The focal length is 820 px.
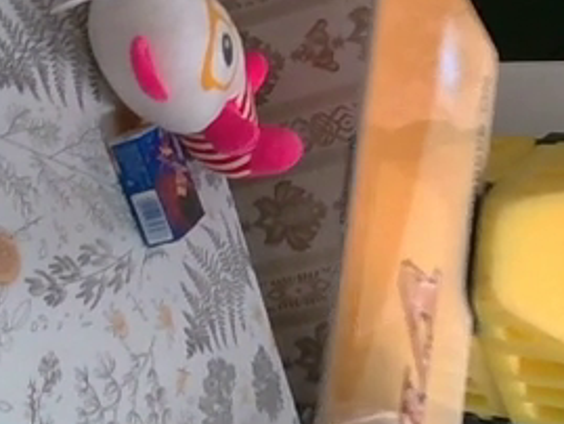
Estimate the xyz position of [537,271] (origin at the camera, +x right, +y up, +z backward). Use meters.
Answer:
(0.037, -0.009, -0.116)

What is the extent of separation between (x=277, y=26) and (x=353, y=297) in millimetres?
672

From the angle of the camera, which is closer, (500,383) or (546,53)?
(500,383)

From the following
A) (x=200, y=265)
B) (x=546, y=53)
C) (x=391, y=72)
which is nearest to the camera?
(x=391, y=72)

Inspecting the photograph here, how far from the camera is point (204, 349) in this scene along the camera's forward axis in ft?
1.958

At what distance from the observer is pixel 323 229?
2.461 feet

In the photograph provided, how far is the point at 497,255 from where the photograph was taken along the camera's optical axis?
114mm

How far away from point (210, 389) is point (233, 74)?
22.6 centimetres

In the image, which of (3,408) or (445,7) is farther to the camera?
(3,408)

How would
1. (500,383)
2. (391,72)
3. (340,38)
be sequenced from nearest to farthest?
(391,72) → (500,383) → (340,38)

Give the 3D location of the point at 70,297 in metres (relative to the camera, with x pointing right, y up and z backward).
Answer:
(-0.118, -0.047, -0.463)

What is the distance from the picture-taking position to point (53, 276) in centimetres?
45.3

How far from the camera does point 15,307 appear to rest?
42.0 cm

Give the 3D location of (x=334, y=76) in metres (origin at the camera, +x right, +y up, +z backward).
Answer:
(0.047, 0.120, -0.718)

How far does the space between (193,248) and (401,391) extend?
0.532 meters

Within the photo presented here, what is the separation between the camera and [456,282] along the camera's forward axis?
0.357 ft

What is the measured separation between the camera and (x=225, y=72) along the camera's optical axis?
0.521 meters

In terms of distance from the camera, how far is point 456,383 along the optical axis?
11.1cm

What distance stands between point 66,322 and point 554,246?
14.82 inches

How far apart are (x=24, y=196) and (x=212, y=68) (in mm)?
139

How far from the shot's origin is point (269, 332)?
718mm

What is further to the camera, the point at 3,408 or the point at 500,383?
the point at 3,408

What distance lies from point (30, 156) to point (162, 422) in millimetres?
188
